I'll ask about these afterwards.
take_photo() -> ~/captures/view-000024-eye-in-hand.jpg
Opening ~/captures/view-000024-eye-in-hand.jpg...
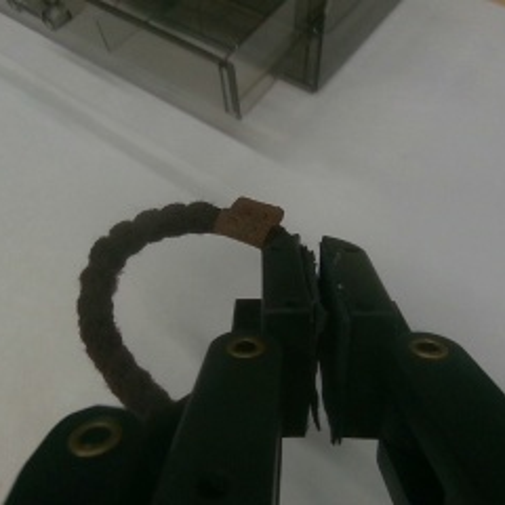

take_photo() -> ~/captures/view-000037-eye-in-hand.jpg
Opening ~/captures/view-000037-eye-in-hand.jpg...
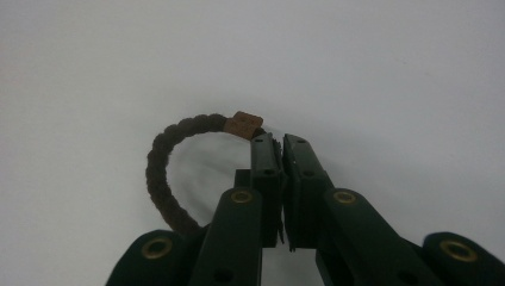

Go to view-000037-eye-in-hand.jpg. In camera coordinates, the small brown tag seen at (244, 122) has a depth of 0.100m.
